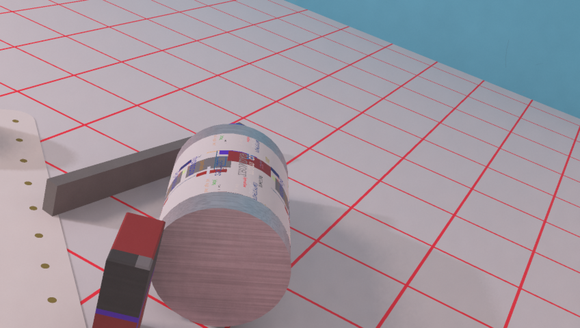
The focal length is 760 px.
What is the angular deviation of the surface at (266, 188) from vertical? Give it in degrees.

65

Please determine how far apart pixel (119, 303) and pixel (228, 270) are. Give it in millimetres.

63

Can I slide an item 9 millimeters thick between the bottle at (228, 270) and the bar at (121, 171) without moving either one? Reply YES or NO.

YES.

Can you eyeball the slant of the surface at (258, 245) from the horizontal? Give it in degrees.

90

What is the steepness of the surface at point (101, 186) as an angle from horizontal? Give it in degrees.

90

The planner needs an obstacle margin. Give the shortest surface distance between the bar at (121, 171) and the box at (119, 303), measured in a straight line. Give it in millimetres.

82

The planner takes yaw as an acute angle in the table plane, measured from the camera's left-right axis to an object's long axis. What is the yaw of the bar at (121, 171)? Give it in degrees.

55

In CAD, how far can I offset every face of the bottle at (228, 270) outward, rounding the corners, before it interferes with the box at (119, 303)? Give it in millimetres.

9

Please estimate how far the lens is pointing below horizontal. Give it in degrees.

25

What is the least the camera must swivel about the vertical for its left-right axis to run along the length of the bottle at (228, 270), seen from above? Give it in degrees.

89

